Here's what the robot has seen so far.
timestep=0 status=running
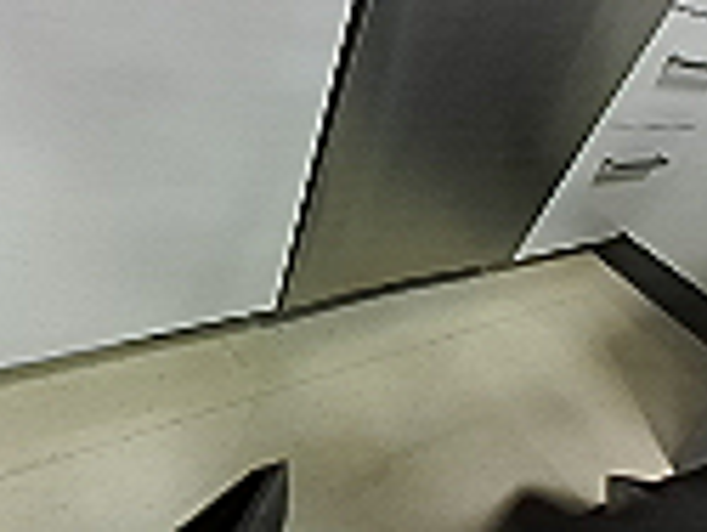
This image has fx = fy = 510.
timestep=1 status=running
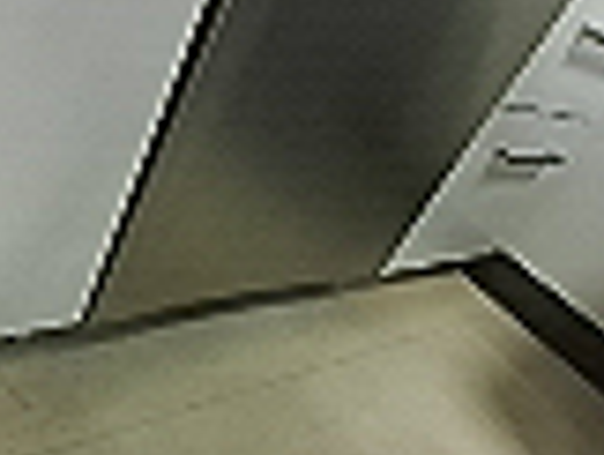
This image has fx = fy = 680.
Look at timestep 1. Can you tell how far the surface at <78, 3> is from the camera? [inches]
21 in
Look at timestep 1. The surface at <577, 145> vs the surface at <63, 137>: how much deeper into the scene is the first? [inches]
38 in
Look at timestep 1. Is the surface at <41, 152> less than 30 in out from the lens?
yes
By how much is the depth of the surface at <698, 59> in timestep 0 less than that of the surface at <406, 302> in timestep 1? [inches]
15 in
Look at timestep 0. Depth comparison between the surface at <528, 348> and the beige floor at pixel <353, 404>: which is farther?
the surface at <528, 348>
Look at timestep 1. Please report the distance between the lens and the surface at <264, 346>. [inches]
44 in
